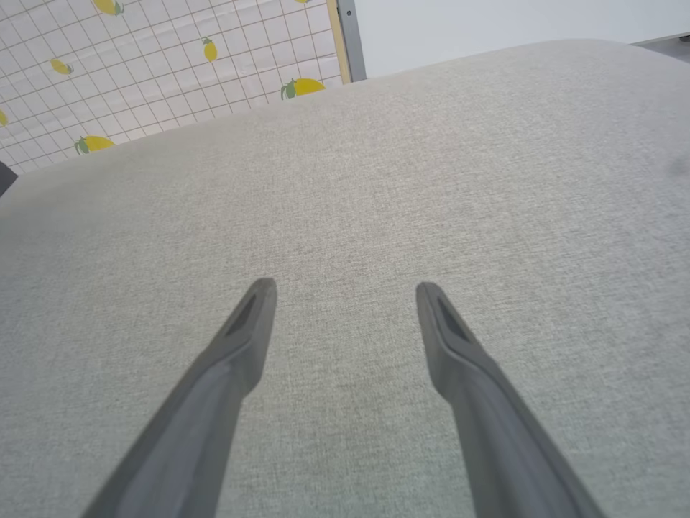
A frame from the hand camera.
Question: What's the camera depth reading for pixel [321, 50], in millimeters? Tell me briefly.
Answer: 826 millimetres.

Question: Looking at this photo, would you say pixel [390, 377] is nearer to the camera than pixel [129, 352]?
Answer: Yes.

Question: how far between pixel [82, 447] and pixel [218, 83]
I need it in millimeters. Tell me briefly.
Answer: Straight line: 887 millimetres.

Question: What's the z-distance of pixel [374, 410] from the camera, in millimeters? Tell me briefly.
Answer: The camera is 146 millimetres from pixel [374, 410].

